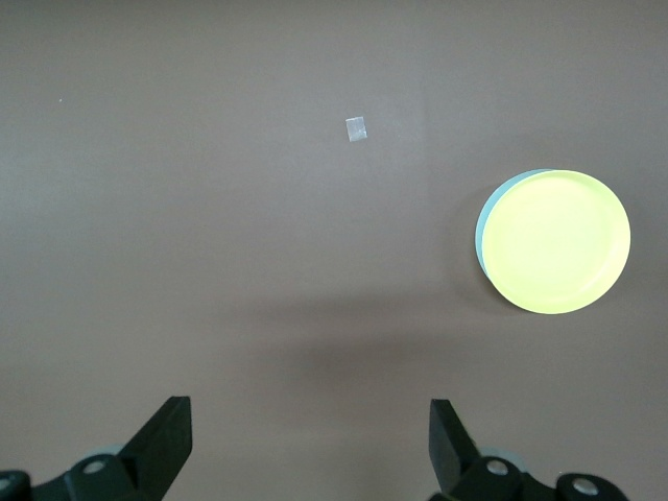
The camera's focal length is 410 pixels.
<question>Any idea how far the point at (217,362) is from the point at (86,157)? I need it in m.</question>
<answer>Looks like 0.347 m.</answer>
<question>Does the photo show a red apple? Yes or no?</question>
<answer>no</answer>
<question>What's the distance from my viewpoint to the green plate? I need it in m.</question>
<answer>It's about 0.516 m away.</answer>
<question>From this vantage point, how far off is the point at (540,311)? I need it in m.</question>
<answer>The depth is 0.518 m.</answer>
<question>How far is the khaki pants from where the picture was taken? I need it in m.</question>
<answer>I don't see the khaki pants anywhere in the frame.</answer>
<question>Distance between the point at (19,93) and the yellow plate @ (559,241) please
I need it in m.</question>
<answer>Best guess: 0.758 m.</answer>
